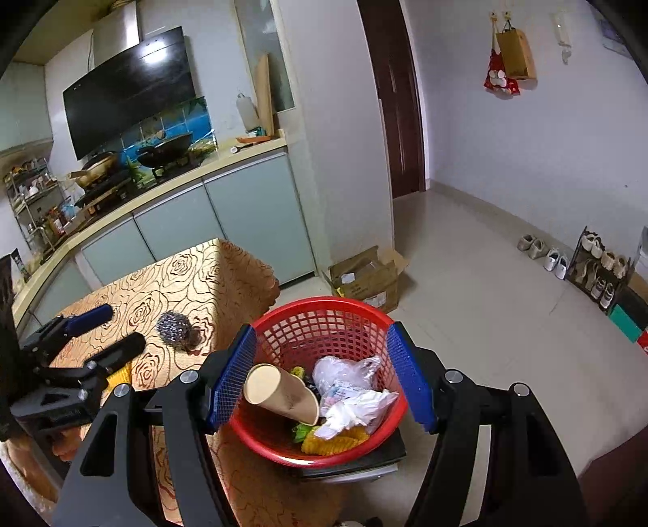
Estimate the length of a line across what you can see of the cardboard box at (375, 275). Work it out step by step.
Actual span ≈ 27.4 cm
Opposite edges: (337, 263), (397, 283)
Apparent span = √((397 − 337)² + (283 − 263)²) = 63 px
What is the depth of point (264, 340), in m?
0.309
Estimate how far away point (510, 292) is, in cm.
102.2
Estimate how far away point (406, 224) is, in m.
1.716
